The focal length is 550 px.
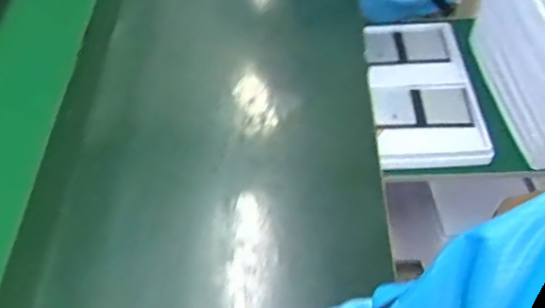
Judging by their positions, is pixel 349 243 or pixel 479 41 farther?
pixel 479 41

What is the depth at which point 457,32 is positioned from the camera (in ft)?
3.516

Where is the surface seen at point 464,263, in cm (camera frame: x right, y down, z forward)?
(13.0, 7.4, 37.6)

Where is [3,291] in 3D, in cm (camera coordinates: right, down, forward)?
(-26.4, 13.4, 54.2)

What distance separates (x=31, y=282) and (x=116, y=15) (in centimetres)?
42.8

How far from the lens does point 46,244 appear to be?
599 millimetres

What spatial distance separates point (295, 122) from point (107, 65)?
0.912 ft

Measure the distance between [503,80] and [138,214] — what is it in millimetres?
647

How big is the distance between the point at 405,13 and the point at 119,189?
804 millimetres

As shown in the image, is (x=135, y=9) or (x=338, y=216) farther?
(x=135, y=9)

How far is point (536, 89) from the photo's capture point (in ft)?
2.762

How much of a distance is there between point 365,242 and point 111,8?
1.723ft

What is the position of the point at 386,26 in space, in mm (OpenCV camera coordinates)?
(221, -247, 1078)

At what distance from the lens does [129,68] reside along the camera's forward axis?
0.782 m

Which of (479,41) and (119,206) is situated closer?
(119,206)

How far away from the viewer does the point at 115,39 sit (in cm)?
80.2

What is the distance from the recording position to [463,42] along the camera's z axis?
104.7 cm

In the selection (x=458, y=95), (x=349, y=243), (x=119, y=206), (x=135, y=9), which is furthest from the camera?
(x=458, y=95)

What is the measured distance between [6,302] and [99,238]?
117 millimetres

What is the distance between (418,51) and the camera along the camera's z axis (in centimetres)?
103.4

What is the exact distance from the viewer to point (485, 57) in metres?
0.990

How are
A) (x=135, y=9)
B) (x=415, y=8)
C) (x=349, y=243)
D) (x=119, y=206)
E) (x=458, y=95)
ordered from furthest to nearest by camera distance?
1. (x=415, y=8)
2. (x=458, y=95)
3. (x=135, y=9)
4. (x=119, y=206)
5. (x=349, y=243)

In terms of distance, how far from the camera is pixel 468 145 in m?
0.898
